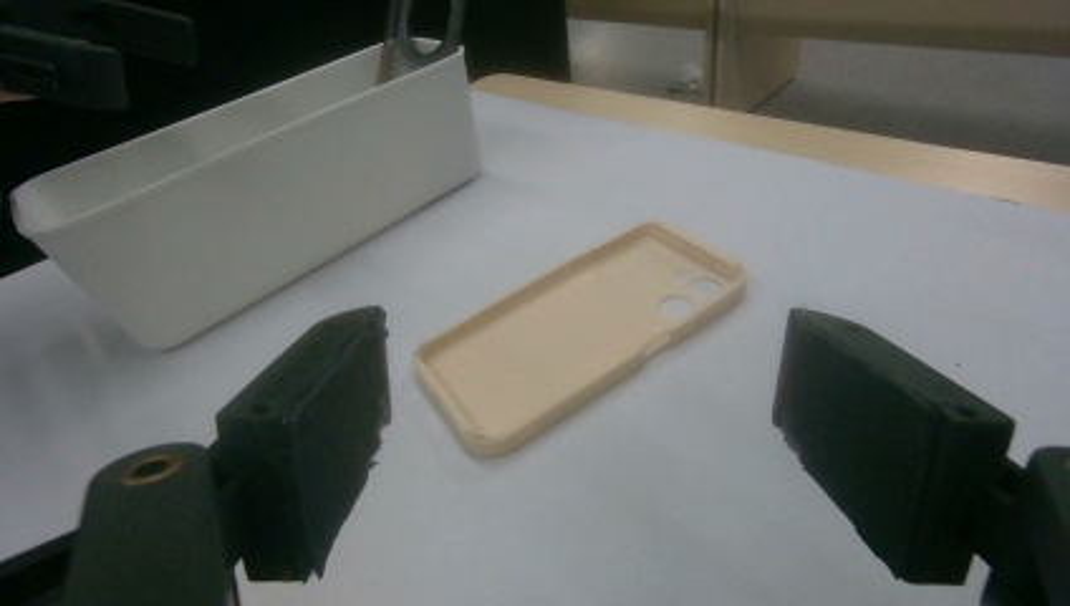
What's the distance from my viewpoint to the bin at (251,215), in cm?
32.3 centimetres

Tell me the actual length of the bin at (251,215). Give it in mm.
259 millimetres

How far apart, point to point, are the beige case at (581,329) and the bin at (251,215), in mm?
206 millimetres

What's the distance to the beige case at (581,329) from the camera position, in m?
0.286 metres

